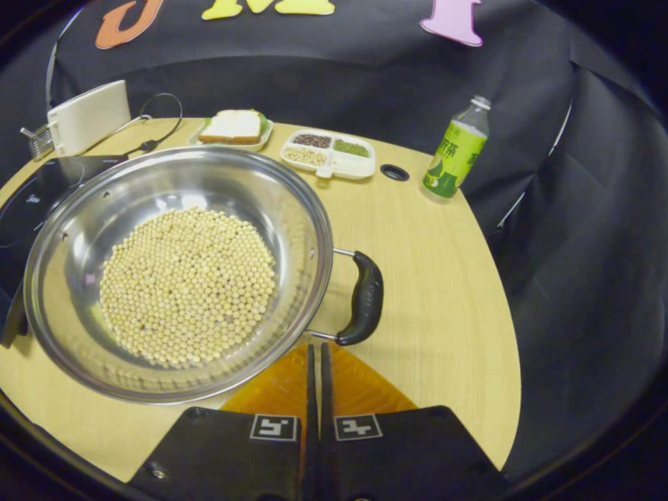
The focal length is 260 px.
- Next, the distance between point (326, 347) and point (440, 322). Use cm.
= 15.6
- Next, the distance between point (434, 335) and point (209, 248). Use cm.
= 24.5
- Next, the distance between point (446, 119) and point (182, 268). Use cm.
= 74.7
- Is point (182, 268) at less than 49 centimetres from the camera?
= Yep
